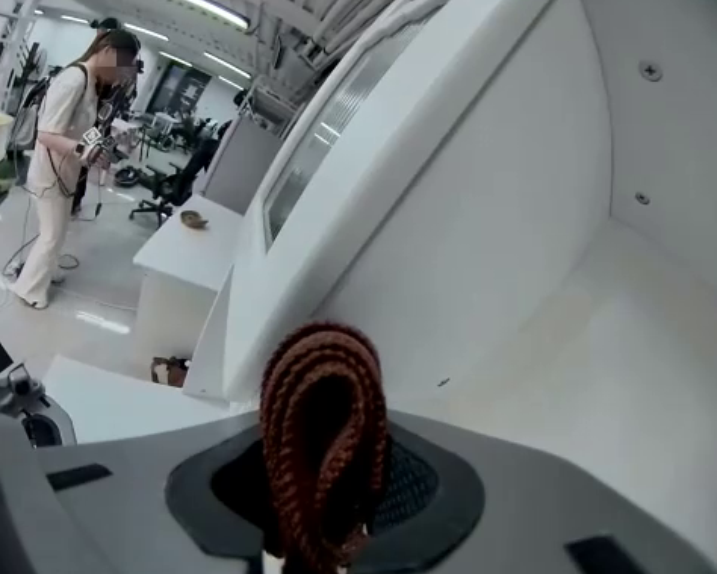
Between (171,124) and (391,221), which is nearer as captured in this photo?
(391,221)

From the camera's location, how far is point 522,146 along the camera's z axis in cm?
9.3

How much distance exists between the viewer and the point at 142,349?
906 mm

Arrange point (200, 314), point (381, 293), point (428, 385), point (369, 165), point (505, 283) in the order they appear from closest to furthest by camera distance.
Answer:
point (369, 165)
point (381, 293)
point (505, 283)
point (428, 385)
point (200, 314)

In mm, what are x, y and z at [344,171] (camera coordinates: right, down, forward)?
(-6, -51, 96)

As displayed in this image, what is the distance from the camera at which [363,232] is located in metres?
0.090

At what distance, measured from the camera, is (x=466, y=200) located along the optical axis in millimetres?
100

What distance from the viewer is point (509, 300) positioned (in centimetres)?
17.4

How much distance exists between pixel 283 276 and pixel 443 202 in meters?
0.081

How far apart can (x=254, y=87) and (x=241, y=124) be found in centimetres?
126.9

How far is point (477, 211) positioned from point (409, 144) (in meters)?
0.052

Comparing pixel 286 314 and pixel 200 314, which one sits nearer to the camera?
pixel 286 314

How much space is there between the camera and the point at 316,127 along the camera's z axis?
220 mm

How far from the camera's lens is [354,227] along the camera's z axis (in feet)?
0.287

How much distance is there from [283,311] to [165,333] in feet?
4.232

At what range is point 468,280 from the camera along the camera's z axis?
0.135 m

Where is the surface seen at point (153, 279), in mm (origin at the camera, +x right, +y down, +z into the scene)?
(-916, -39, 793)

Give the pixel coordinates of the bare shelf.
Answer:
(630, 346)

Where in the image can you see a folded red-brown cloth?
(325, 453)
